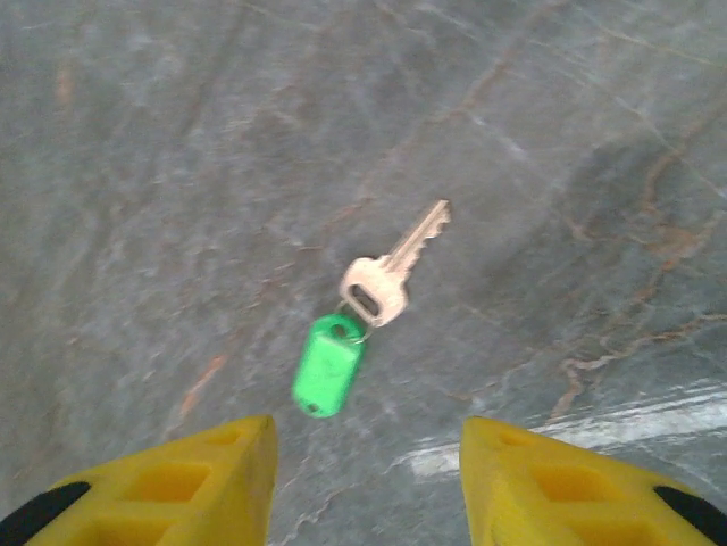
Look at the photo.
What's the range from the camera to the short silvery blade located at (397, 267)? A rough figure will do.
The short silvery blade located at (397, 267) sits about 16 centimeters away.
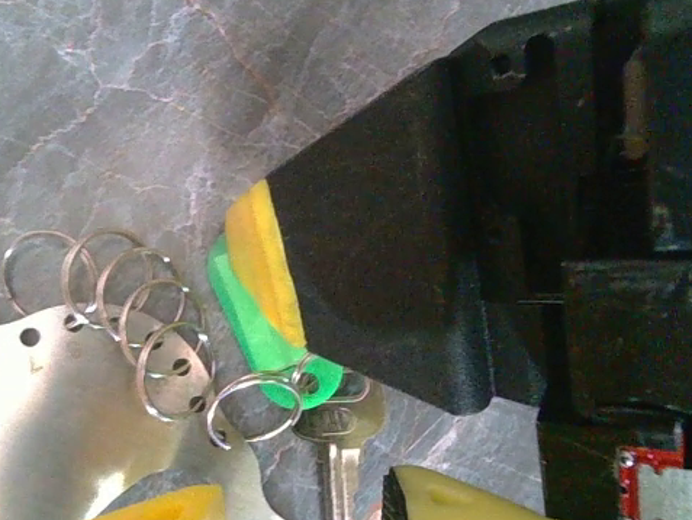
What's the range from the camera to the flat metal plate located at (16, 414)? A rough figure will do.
The flat metal plate located at (16, 414) sits about 12 centimeters away.
